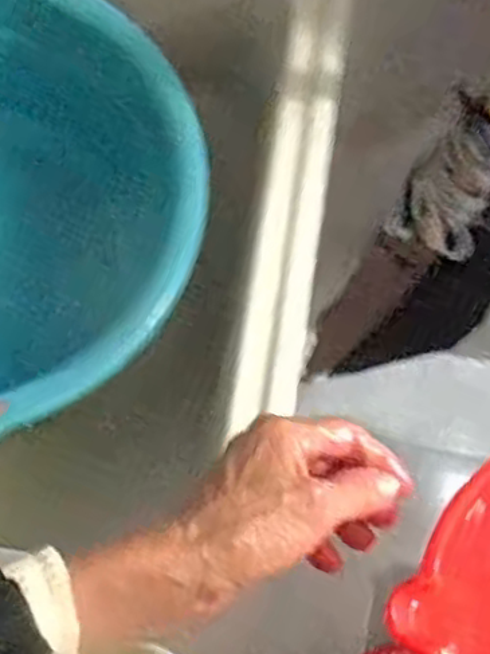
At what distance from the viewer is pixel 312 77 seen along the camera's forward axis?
0.622 meters

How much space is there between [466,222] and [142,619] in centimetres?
47.5

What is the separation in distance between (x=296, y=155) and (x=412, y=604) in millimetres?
327

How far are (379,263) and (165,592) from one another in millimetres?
631

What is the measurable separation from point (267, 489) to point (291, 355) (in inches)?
7.80

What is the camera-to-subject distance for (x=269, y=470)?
13.80 inches

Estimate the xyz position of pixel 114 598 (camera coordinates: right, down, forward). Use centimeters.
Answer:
(-5.1, 10.6, 32.1)

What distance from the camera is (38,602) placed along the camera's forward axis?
1.001 feet

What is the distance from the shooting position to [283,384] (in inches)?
20.71

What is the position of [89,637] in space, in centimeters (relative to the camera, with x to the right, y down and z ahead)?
(-6.1, 12.3, 32.3)

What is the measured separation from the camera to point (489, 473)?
0.390m

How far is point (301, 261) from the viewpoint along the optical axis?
0.561 m

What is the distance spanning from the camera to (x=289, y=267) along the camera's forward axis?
558 millimetres

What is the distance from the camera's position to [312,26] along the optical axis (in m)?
0.642

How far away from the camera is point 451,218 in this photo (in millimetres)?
704

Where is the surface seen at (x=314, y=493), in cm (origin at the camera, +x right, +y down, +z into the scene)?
(2.8, 6.8, 34.4)

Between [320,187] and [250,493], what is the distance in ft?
0.970
